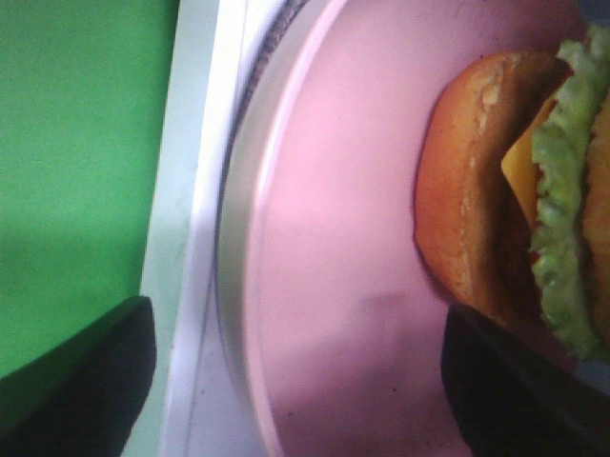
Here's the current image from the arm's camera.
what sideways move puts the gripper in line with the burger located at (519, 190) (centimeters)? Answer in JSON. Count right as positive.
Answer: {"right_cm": 5.8}
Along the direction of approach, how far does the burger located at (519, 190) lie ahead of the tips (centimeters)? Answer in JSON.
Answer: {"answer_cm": 1.9}
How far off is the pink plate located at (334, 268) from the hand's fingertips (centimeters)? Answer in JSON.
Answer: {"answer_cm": 2.8}
